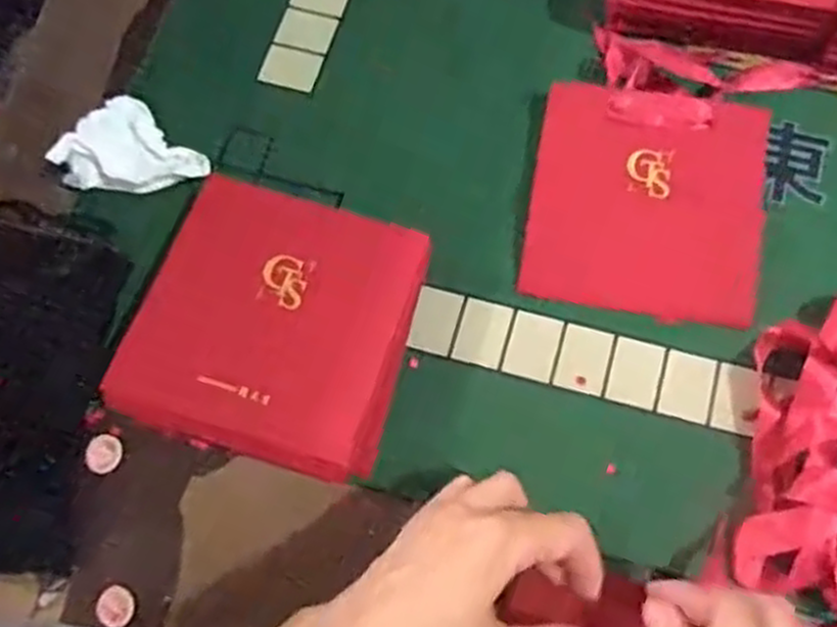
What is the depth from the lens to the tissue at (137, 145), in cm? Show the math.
Edge pixels: (44, 159), (209, 159)
Physical span parallel to the image plane ≈ 10.3 cm
Span in pixels = 209 - 44 = 165 px
Focal length ≈ 790 px
Distance from the camera = focal length × physical span / span in pixels = 790 × 10.3 / 165 = 49.3 cm
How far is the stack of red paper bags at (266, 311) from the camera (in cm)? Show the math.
Edge pixels: (143, 296), (400, 371)
Physical span parallel to the image plane ≈ 15.4 cm
Span in pixels = √((400 - 143)² + (371 - 296)²) = 268 px
Distance from the camera = focal length × physical span / span in pixels = 790 × 15.4 / 268 = 45.4 cm
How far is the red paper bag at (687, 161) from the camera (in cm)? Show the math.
Edge pixels: (684, 50), (633, 313)
Physical span parallel to the image plane ≈ 16.8 cm
Span in pixels = √((684 - 633)² + (313 - 50)²) = 268 px
Distance from the camera = focal length × physical span / span in pixels = 790 × 16.8 / 268 = 49.5 cm
